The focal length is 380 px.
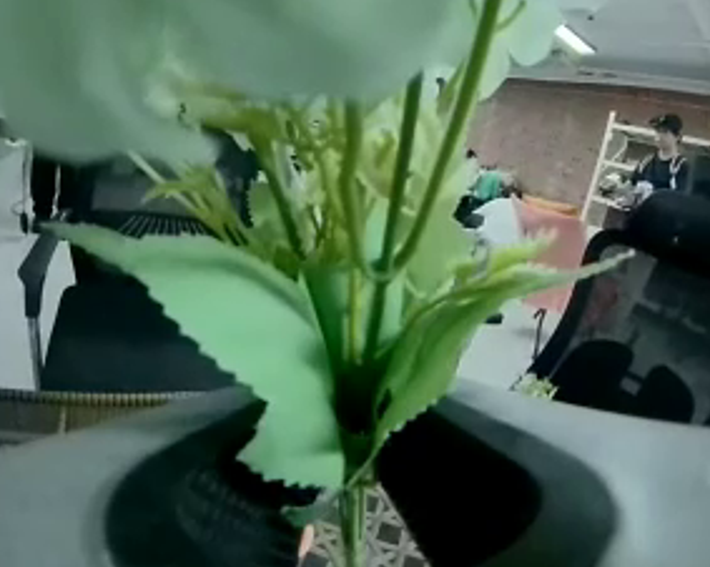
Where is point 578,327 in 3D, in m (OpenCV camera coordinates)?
(0.539, 0.124, 0.874)

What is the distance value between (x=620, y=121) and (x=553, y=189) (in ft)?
3.831

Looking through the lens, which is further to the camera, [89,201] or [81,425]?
[89,201]

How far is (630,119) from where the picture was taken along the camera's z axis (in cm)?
363.4

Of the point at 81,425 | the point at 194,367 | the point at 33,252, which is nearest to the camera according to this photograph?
the point at 81,425

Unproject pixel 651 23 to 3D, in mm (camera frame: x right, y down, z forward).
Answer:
(2860, -2242, 2496)

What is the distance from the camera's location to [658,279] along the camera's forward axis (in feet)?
2.545

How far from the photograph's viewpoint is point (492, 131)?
15.642ft

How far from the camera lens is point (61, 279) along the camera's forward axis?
5.126 feet

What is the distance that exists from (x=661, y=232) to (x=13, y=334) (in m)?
2.145

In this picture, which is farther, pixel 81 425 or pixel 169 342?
pixel 169 342

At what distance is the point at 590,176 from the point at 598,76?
1313 millimetres

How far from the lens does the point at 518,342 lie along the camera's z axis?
96.76 inches

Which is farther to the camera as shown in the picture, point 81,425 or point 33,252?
point 33,252

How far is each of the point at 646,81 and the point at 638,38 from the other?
821 millimetres

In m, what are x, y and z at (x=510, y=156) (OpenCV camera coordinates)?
(2.102, -1.617, 4.663)

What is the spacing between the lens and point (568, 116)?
4.137m

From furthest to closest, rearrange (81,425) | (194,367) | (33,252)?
(194,367)
(33,252)
(81,425)

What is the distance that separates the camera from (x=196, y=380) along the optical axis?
74.5 cm

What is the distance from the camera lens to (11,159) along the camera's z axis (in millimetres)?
2033

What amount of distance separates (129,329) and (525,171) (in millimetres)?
4905

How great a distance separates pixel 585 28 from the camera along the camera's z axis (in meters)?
3.152

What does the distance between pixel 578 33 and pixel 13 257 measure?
5142 mm
